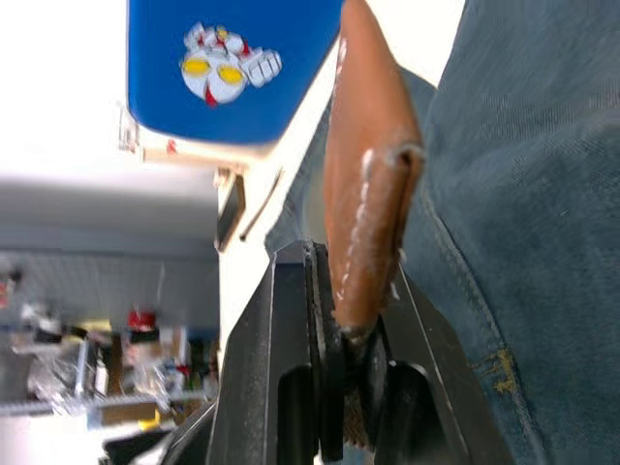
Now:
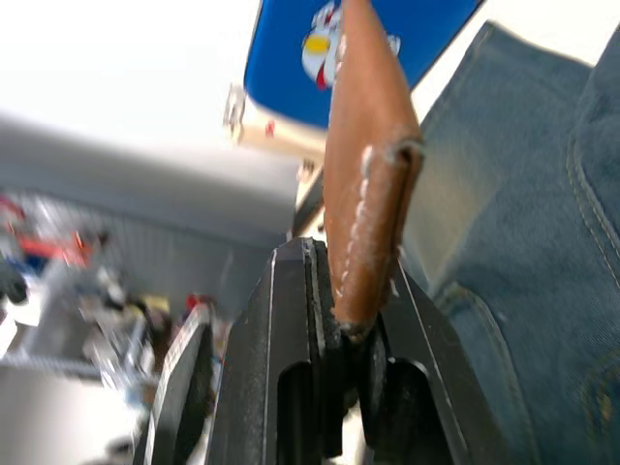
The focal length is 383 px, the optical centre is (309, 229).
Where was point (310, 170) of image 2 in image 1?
[226, 176]
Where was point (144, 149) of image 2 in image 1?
[43, 177]
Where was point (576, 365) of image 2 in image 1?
hidden
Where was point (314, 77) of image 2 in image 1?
[203, 98]
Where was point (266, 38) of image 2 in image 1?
[138, 67]
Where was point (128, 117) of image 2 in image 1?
[15, 145]
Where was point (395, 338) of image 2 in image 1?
on the gripper
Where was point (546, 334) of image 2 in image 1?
hidden
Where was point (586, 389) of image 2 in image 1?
hidden
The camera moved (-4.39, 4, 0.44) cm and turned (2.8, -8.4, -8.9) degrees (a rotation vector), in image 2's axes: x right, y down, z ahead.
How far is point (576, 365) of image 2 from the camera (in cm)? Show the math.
Same point in image 1: hidden, so can't triangulate
Depth by eye ≈ 19.9 cm
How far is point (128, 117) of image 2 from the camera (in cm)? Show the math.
Same point in image 1: (15, 145)
Lens distortion: small
With the camera's turn undone = (15, 145) rotated by (-2.8, 8.4, 8.9) degrees = (111, 135)
Disparity in y = 135 - 117 = 18 px
Pixels from centre = 135 - 229 = -94 px
Depth = (focal length * move down - pixels from centre * move ahead) / disparity = (383 * 4 - (-94) * 0.44) / 18 = (1532 - (-41.36)) / 18 = 1573.36 / 18 = 87.4 cm
